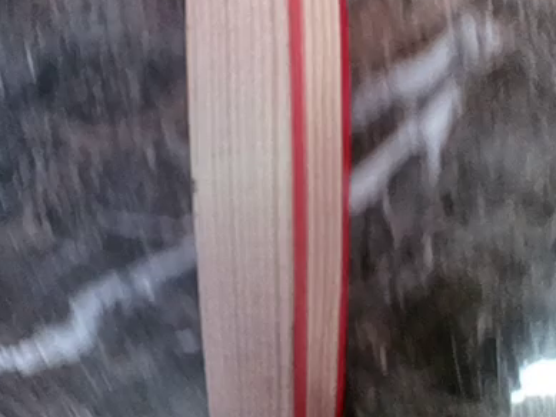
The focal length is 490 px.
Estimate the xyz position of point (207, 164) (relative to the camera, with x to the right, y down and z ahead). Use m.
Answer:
(-0.012, -0.008, 0.084)

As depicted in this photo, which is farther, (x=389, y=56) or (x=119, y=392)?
(x=119, y=392)

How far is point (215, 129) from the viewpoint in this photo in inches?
3.23

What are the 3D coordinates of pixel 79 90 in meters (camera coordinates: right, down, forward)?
(-0.040, -0.024, 0.092)

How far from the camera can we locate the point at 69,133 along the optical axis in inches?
3.74

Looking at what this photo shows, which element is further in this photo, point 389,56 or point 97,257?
point 97,257

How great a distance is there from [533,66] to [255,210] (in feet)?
0.174

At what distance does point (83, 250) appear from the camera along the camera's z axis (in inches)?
3.98

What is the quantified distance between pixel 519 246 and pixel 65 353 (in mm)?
104

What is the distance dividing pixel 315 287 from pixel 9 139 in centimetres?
7.5

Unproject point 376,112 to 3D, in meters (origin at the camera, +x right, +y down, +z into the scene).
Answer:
(0.016, -0.016, 0.079)

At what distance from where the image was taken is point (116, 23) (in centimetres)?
8.7

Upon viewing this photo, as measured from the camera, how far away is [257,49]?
0.251ft

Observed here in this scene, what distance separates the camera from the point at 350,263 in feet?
0.283

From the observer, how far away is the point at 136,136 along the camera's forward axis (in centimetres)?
9.1

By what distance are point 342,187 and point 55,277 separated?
0.228 feet

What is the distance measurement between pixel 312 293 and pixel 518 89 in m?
0.050

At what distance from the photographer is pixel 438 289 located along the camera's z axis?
0.084 metres

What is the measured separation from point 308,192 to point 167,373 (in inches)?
2.10

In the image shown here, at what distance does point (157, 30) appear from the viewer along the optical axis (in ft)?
0.280
